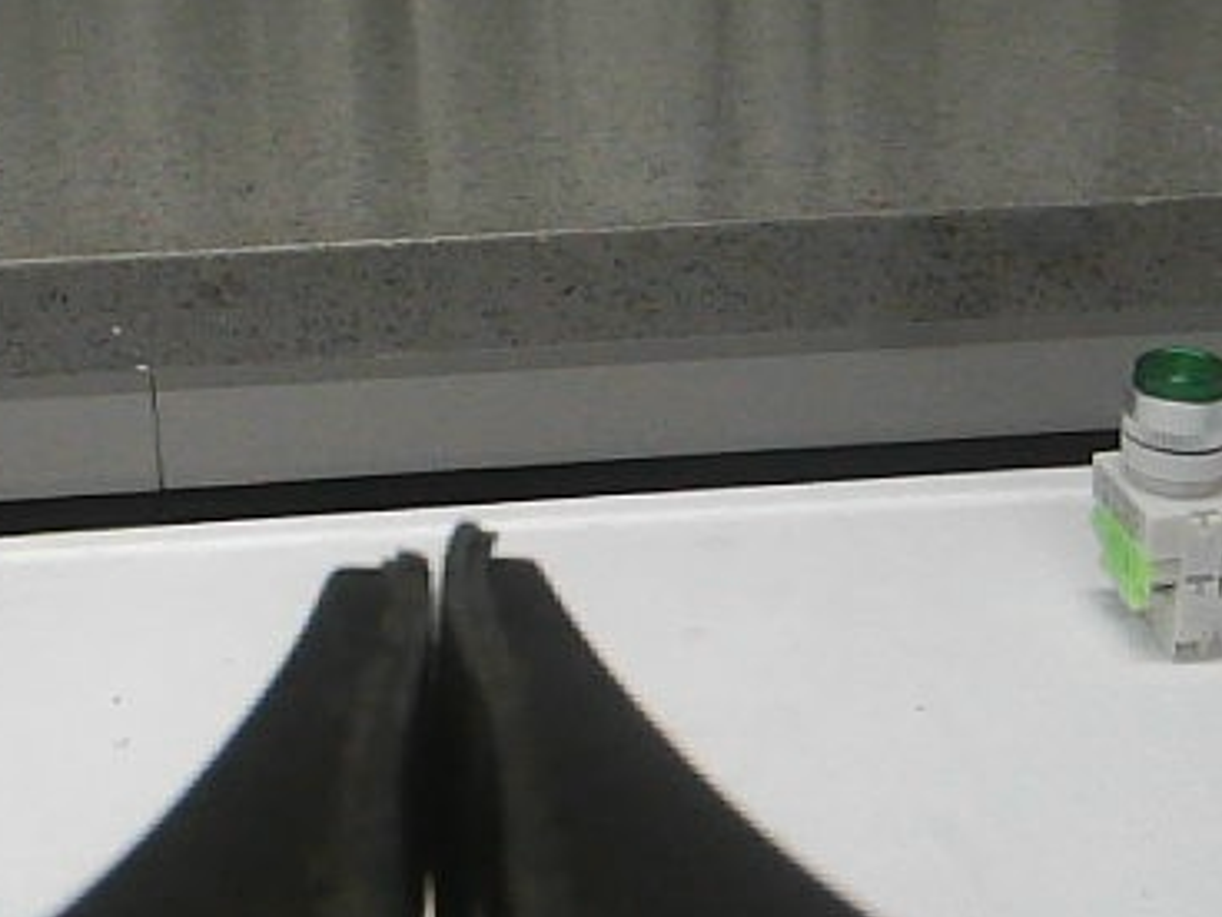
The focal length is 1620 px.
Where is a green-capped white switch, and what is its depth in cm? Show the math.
Pixel: (1177, 506)
Edges: (1175, 347), (1175, 656)
Size in the image = 656 - 347 = 309 px
Physical size ≈ 8.4 cm
Depth = focal length × physical size / size in the image = 1620 × 8.4 / 309 = 44.0 cm
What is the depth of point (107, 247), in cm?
50.8
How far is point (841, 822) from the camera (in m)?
0.392
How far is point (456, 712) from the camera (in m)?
0.108
